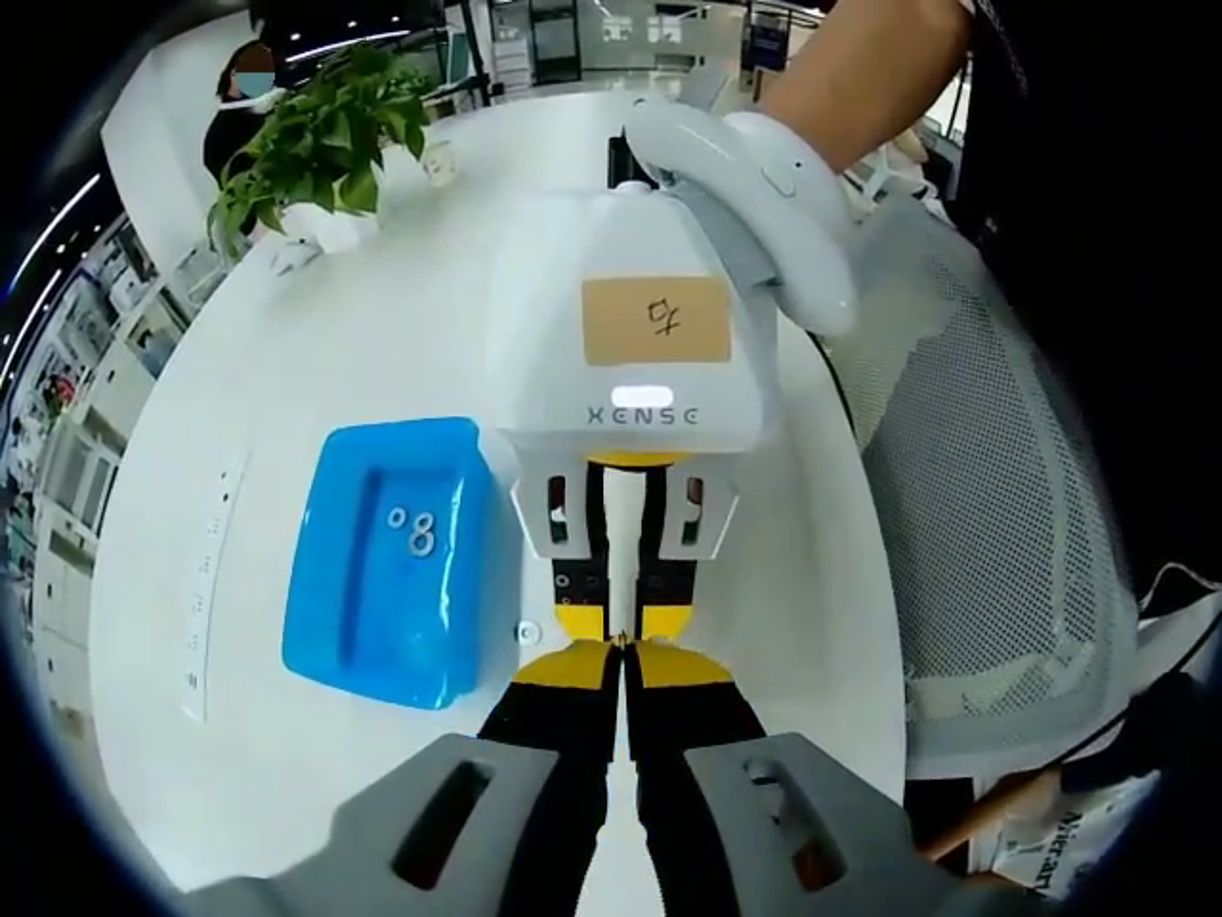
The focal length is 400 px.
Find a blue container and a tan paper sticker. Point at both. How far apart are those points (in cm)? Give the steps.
Blue container: at (388, 564), depth ≈ 23.6 cm
Tan paper sticker: at (638, 319), depth ≈ 6.7 cm
Difference across the image ≈ 18.6 cm
Depth difference = 23.6 - 6.7 = 16.9 cm
Straight-line distance = sqrt(difference across the image^2 + depth difference^2) = sqrt(18.6^2 + 16.9^2) = 25.1 cm
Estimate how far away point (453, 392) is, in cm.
31.0
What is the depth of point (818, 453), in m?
0.271
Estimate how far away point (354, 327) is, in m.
0.368
